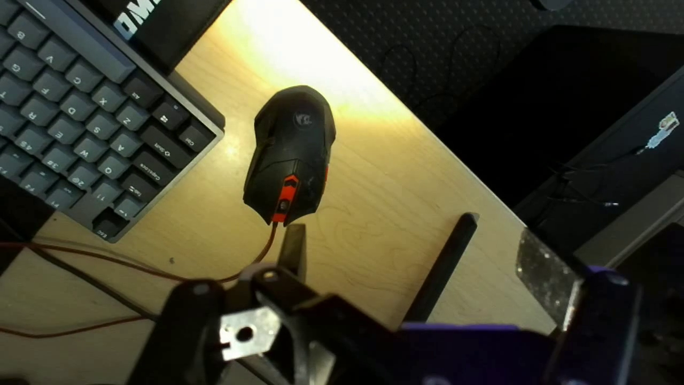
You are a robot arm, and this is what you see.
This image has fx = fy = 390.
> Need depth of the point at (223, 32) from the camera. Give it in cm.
30.0cm
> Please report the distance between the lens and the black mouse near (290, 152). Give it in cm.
31.0cm
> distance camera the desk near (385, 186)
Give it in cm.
38.8cm
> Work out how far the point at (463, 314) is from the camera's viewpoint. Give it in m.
0.490m
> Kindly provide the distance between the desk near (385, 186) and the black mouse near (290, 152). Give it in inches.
4.6in
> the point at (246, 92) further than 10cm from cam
yes
